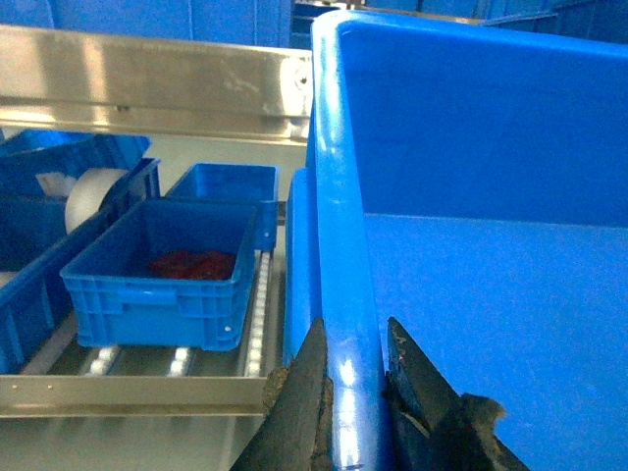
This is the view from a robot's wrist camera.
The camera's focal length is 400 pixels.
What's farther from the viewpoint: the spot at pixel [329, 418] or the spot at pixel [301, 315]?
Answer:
The spot at pixel [301, 315].
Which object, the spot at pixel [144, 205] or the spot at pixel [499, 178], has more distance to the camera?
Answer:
The spot at pixel [144, 205].
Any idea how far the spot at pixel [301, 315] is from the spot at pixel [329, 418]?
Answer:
1.6 in.
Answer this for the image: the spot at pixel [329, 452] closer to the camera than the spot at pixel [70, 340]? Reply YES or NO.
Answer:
YES.
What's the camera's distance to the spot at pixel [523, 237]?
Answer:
13.6 in.
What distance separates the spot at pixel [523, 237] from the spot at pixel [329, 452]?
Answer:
12.8 in.
